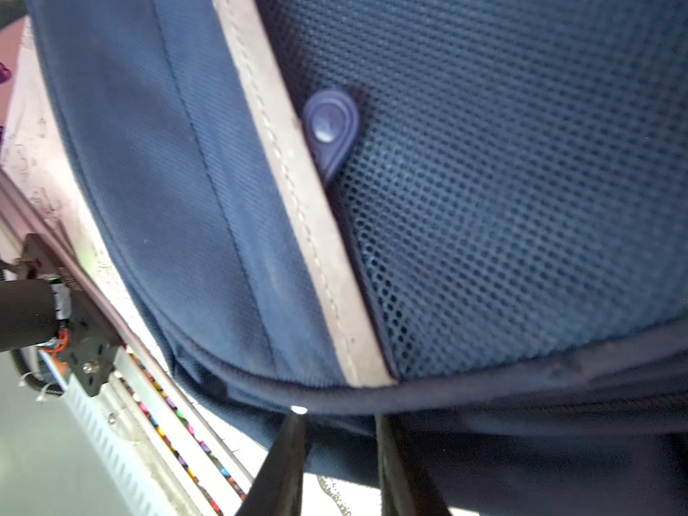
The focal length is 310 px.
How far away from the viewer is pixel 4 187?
1.322 feet

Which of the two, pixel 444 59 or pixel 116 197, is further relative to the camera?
pixel 116 197

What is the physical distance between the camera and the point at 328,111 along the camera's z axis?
6.2cm

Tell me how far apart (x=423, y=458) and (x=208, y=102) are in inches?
4.16

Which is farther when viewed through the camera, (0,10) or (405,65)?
(0,10)

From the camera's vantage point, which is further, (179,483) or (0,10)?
(179,483)

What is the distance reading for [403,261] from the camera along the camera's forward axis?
6.5cm

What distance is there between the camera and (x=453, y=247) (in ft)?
0.198

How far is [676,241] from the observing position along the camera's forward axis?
48 millimetres

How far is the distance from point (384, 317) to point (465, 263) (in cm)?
2.0

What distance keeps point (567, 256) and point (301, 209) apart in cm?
5.0

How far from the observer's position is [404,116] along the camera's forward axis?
0.198ft

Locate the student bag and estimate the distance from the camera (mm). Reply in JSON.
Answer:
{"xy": [526, 194], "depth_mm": 55}

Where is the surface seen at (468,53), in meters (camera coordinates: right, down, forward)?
(0.023, -0.035, 0.056)

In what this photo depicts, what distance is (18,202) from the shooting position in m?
0.385

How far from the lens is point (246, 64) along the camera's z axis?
0.065 meters

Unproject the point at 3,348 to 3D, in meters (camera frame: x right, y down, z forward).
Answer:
(-0.307, 0.076, 0.276)

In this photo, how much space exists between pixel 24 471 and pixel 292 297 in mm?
549
